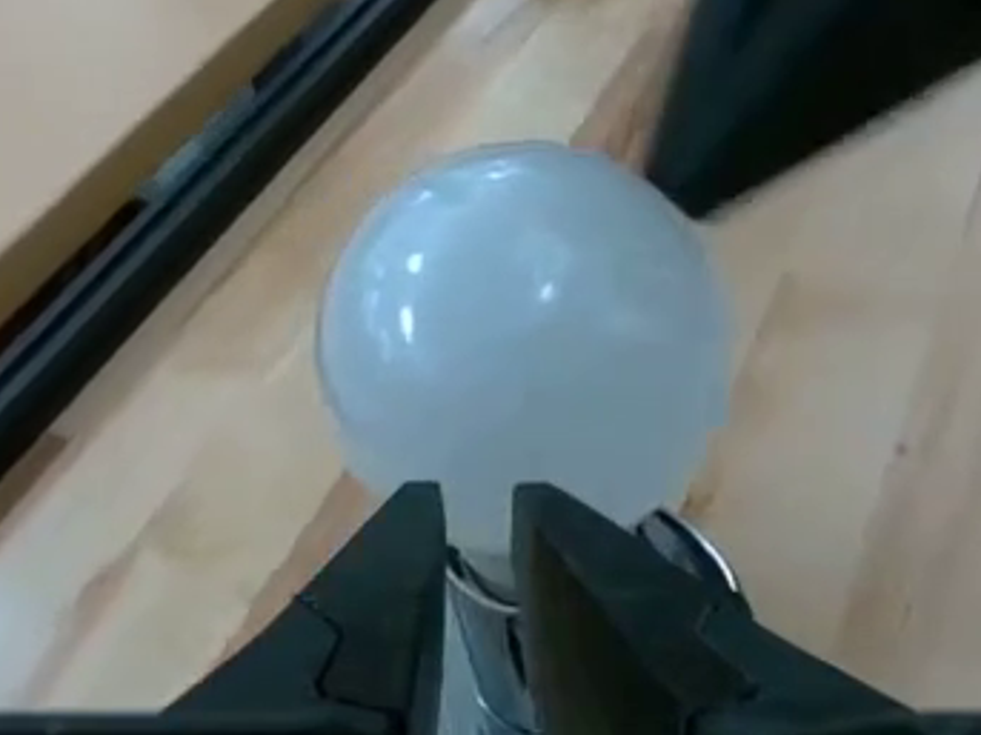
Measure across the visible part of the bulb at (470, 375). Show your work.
Actual span: about 5.6 cm
Opposite edges: (340, 441), (706, 258)
Span in the image = sqrt((706 - 340)^2 + (441 - 258)^2) = 409 px
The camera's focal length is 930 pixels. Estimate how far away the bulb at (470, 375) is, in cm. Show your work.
Distance = focal length * actual span / span in the image = 930 * 5.6 / 409 = 12.7 cm
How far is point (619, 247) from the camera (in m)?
0.122
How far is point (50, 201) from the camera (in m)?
0.381
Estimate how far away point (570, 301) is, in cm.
11.9
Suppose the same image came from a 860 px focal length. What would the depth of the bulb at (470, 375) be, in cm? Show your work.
Distance = focal length * actual span / span in the image = 860 * 5.6 / 409 = 11.8 cm
